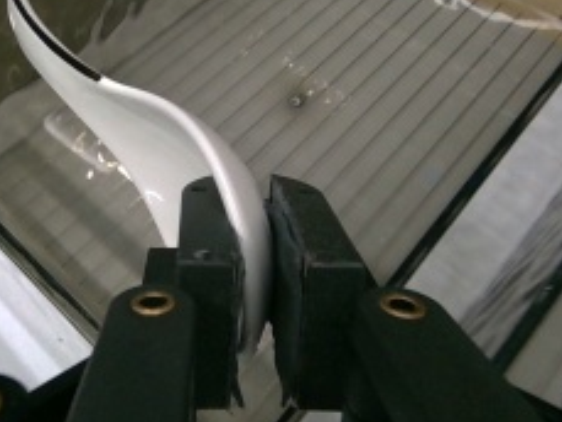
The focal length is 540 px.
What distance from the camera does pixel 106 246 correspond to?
0.630 feet

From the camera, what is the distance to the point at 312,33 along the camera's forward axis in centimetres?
25.5

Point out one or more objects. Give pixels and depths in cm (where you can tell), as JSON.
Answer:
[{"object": "spoon", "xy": [165, 138]}, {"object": "bin", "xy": [361, 33], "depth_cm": 25.7}]

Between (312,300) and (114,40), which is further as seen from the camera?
(114,40)

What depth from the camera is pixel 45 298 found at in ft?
0.591

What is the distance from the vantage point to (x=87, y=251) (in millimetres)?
191

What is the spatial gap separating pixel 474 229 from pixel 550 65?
0.092 meters

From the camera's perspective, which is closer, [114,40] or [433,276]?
[433,276]

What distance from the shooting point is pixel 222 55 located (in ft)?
0.798

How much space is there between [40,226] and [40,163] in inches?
1.14

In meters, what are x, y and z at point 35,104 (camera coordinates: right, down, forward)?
(-0.106, -0.046, 0.217)

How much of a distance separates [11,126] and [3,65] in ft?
0.085

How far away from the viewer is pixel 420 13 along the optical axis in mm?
265

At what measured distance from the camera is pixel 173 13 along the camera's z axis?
9.87 inches

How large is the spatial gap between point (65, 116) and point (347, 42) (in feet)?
0.438

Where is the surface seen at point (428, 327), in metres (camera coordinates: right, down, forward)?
(0.017, 0.014, 0.069)

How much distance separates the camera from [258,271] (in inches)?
3.54

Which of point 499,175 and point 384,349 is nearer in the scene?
point 384,349
